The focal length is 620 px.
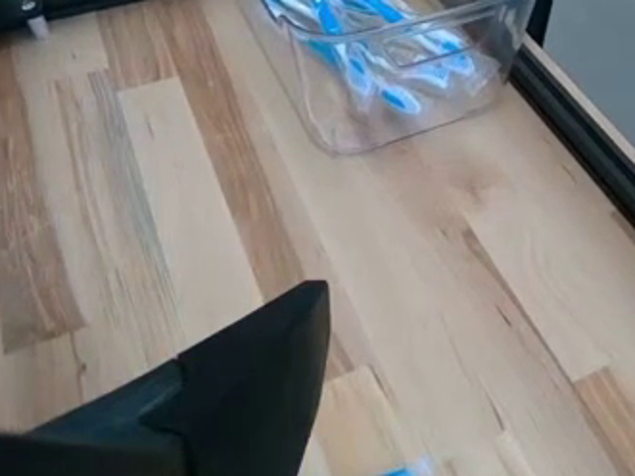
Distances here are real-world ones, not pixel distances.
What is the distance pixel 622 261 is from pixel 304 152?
22.0 cm

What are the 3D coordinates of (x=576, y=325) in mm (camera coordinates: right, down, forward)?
(147, 50, 338)

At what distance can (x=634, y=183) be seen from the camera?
0.377 m

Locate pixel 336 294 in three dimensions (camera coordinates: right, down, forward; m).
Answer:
(0.012, 0.032, 0.365)

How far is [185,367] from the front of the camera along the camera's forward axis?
77mm

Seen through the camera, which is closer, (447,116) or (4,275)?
(4,275)

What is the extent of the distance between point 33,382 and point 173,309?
2.91 inches

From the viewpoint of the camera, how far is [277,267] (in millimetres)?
379

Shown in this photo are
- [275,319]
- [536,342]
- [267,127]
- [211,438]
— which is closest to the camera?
[211,438]

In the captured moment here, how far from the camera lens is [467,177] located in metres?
0.406

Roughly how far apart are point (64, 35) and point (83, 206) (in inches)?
7.15

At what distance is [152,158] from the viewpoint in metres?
0.438

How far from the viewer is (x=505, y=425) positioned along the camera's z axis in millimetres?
311

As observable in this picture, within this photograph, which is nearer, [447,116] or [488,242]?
[488,242]

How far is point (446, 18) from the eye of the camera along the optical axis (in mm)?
365

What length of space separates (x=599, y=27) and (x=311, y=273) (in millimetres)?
1783

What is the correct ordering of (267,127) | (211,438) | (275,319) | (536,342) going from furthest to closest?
(267,127), (536,342), (275,319), (211,438)

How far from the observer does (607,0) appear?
1856 millimetres

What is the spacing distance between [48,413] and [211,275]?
103mm

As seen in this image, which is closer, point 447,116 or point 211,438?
point 211,438

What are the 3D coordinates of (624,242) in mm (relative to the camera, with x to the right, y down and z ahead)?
(192, 4, 366)

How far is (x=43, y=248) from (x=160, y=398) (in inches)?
14.24

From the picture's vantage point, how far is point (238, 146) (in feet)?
1.437
